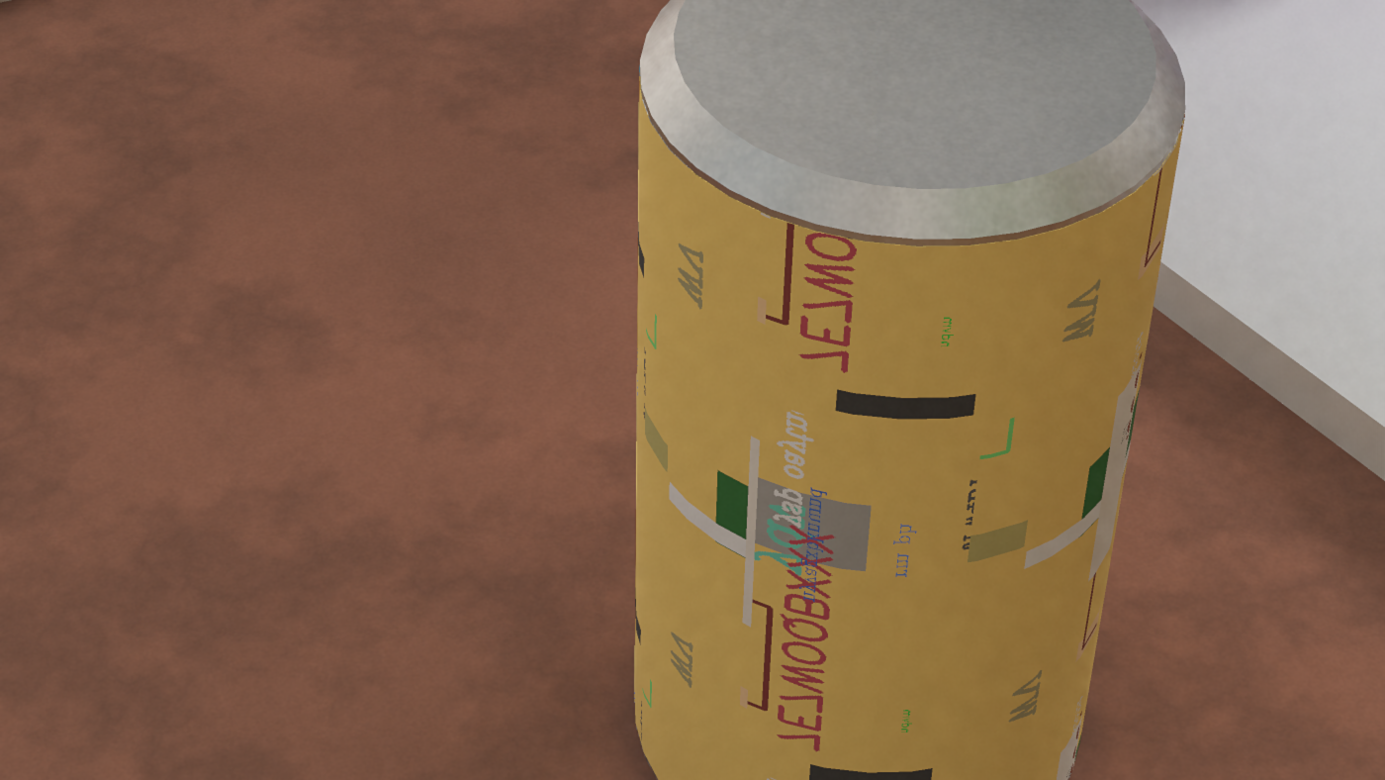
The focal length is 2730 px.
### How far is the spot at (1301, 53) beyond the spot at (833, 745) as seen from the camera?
around 16.5 cm

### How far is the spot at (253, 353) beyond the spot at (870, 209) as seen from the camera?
around 16.4 cm

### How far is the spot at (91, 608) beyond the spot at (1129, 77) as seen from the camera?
around 10.0 cm

